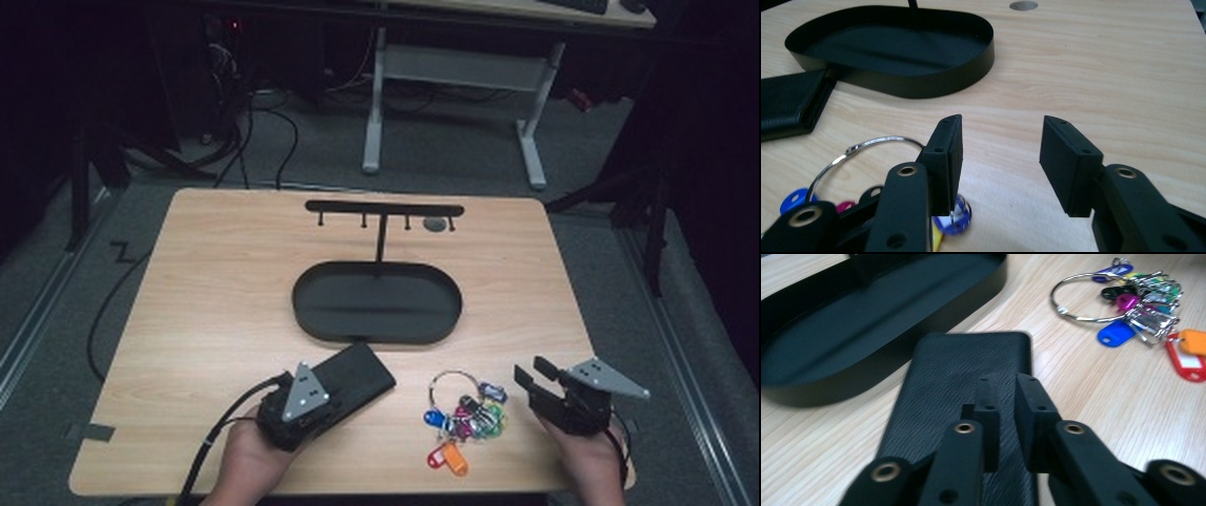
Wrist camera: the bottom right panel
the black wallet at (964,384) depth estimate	16.2 cm
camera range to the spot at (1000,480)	11.1 cm
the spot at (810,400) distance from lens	16.8 cm
